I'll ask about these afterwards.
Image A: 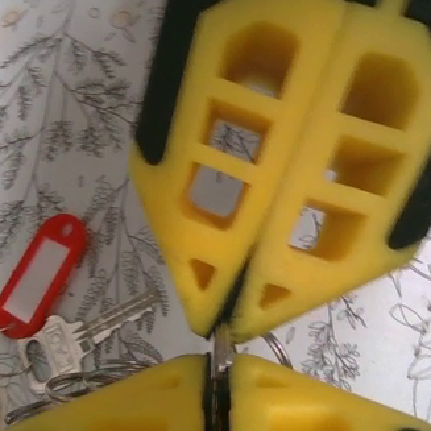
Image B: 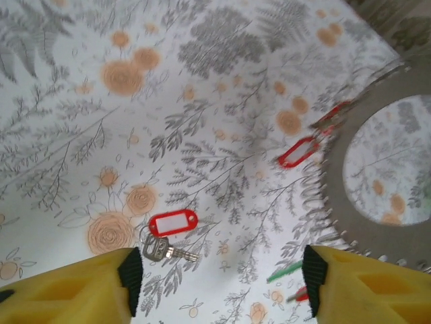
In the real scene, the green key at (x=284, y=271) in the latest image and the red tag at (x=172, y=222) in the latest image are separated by 13 centimetres, point to point.
